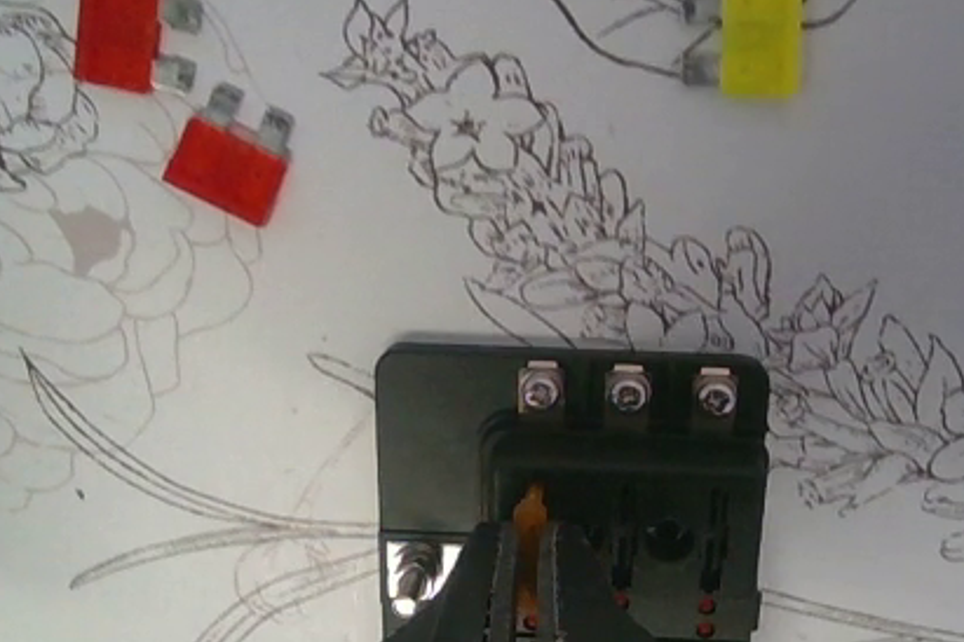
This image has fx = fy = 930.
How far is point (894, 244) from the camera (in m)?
0.159
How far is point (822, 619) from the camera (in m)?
0.181
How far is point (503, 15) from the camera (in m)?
0.152
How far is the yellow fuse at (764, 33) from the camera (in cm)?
15.3
